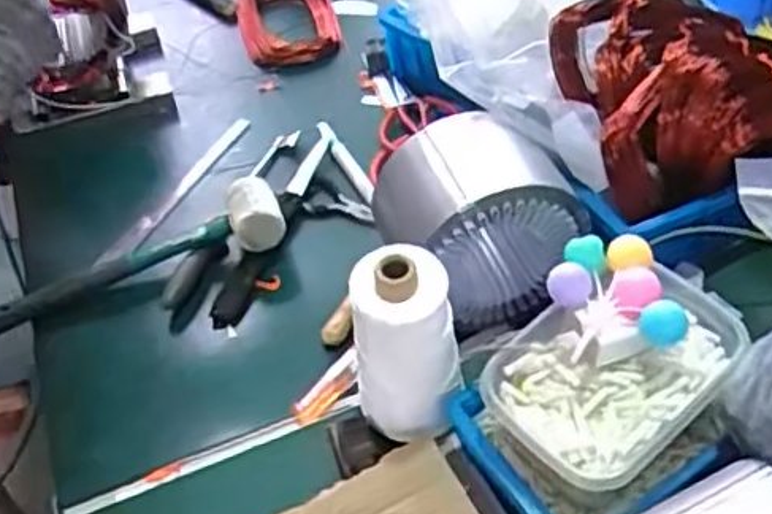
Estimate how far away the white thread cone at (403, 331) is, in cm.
65.0
